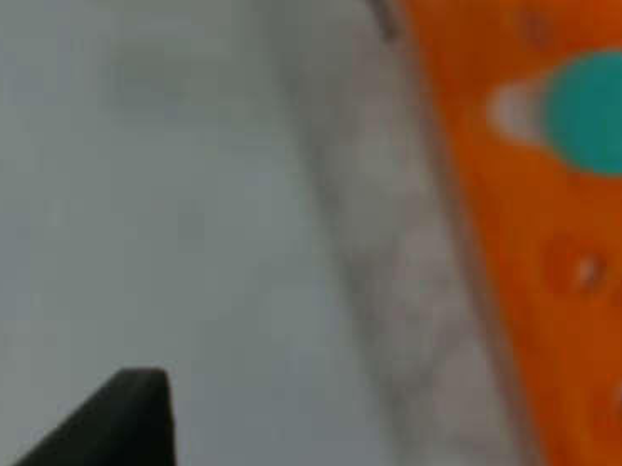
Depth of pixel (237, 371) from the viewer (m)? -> Close to 0.284 m.
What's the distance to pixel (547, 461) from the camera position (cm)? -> I'd say 28.8 cm.
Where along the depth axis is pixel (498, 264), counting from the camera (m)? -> 0.277 m, roughly.
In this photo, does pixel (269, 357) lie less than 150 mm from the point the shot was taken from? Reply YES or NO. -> NO
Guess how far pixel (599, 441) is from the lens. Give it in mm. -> 264 mm or so.
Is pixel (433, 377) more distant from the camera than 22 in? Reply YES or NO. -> NO
